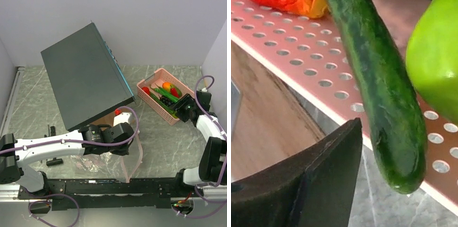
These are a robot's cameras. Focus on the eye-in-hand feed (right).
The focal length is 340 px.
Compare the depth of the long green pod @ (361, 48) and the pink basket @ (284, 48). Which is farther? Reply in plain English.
Probably the pink basket.
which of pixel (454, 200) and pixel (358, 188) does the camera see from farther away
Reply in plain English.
Pixel (358, 188) lies farther out.
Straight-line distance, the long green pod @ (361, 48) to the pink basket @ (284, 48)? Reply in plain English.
They're about 8.5 cm apart.
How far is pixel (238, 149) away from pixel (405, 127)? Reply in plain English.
39.1 cm or so.
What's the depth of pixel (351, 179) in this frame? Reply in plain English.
It's about 13.5 cm away.
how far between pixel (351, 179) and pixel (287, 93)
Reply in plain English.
Somewhere around 25.9 cm.
